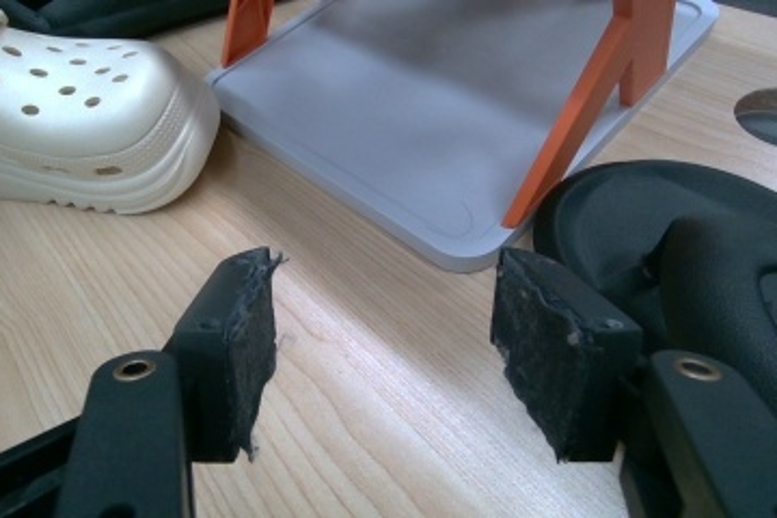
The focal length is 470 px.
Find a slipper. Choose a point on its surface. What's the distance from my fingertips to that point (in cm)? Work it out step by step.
Where the fingertips would meet: at (383, 286), depth ≈ 11.2 cm
Slipper: at (37, 117), depth ≈ 24.0 cm
Forward = object depth - fingertip depth = 24.0 - 11.2 = 12.8 cm
Right of the fingertips ≈ -16.8 cm
Down from the fingertips ≈ -7.9 cm
Straight-line distance = sqrt(forward^2 + right^2 + down^2) = sqrt(12.8^2 + (-16.8)^2 + (-7.9)^2) = 22.5 cm
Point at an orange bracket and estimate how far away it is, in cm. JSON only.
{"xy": [629, 59], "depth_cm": 19.7}
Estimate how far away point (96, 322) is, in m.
0.239
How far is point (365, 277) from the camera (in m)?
0.229
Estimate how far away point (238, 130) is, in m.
0.305
